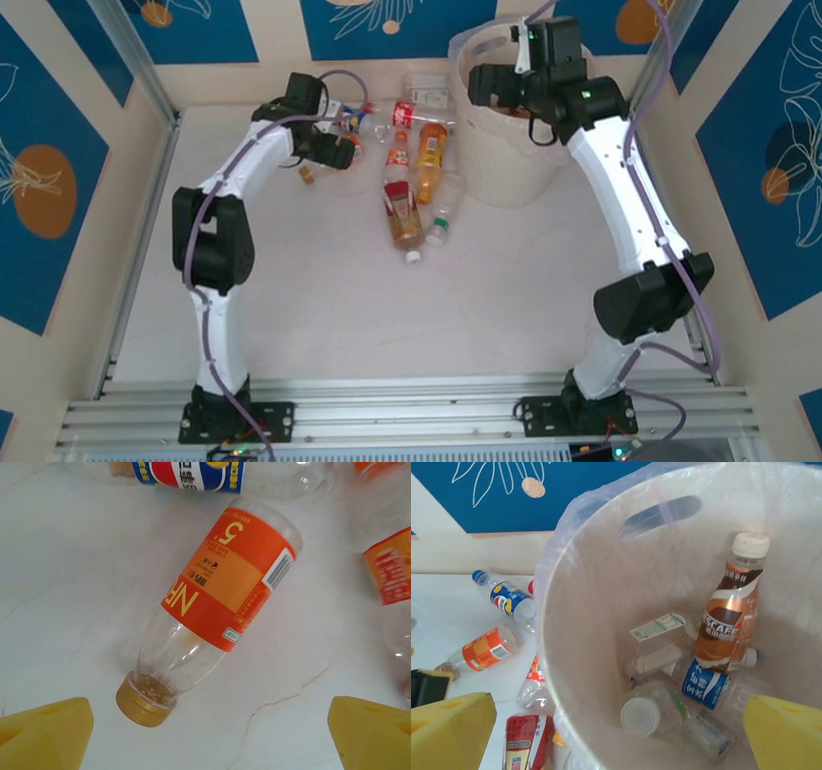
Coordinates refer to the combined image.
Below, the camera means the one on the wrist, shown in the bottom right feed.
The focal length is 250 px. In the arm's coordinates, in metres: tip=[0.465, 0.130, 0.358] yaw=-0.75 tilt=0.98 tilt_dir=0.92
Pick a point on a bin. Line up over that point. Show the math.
Bin: pixel (597, 622)
Where the gripper would land: (641, 732)
Gap right in the picture ~ -0.040 m
Gap up in the picture ~ 0.106 m
Picture right, in the arm's axes = (cos(yaw), sin(yaw)) = (cos(-0.75), sin(-0.75)) = (0.732, -0.682)
Picture up, in the arm's axes = (-sin(yaw), cos(yaw)) = (0.682, 0.732)
Move = gap right * picture right + gap up * picture up = -0.040 * (0.732, -0.682) + 0.106 * (0.682, 0.732) = (0.043, 0.105) m
Target = tip + move = (0.465, 0.130) + (0.043, 0.105) = (0.508, 0.235) m
Distance to move = sqrt(0.043**2 + 0.105**2) = 0.113 m
Lined up before moving (within 0.02 m)? 0.113 >= 0.02, so no
